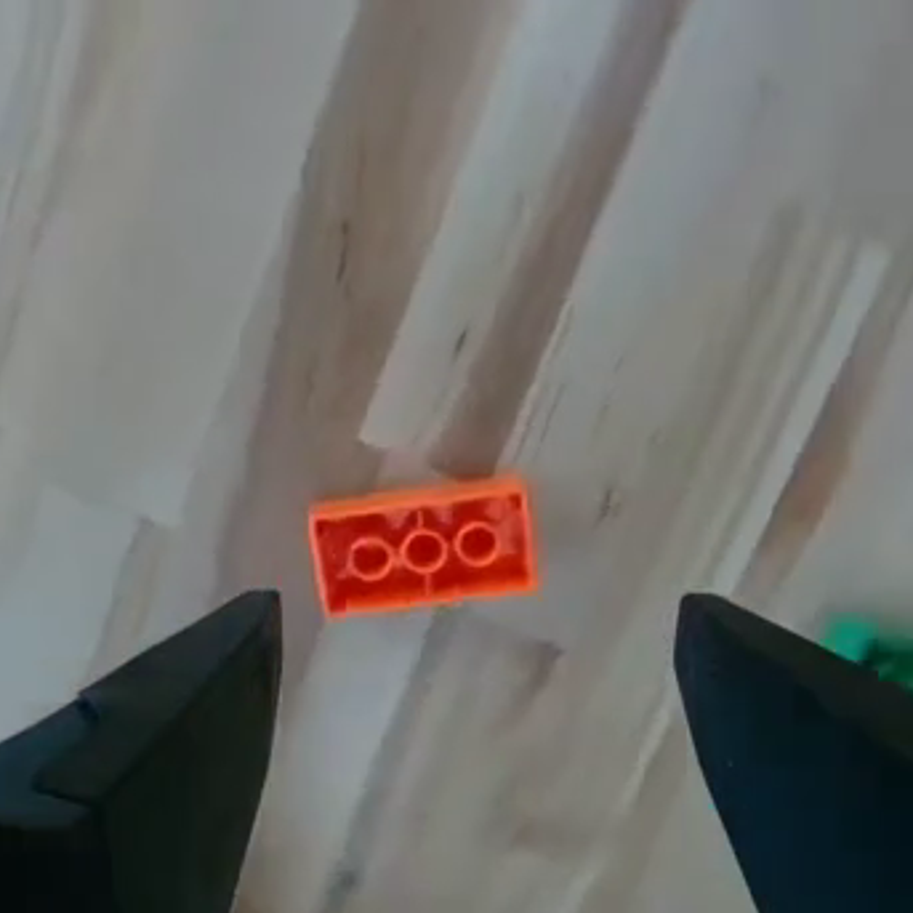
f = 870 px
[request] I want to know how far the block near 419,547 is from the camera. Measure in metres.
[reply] 0.263 m or so.
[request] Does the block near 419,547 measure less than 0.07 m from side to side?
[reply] yep
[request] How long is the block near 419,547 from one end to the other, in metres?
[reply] Looks like 0.066 m.
